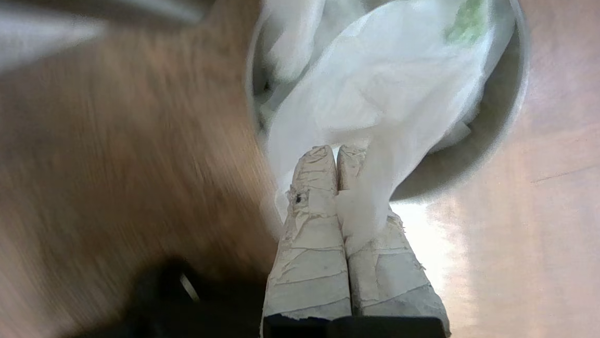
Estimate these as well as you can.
As far as I can tell, the spot at pixel (20, 121) is 57.9 cm from the camera.
Seen from the camera, of the spot at pixel (41, 248) and the spot at pixel (229, 22) the further one is the spot at pixel (41, 248).
In the real scene, the spot at pixel (20, 121) and the spot at pixel (229, 22) are separated by 40.4 cm, point to point.
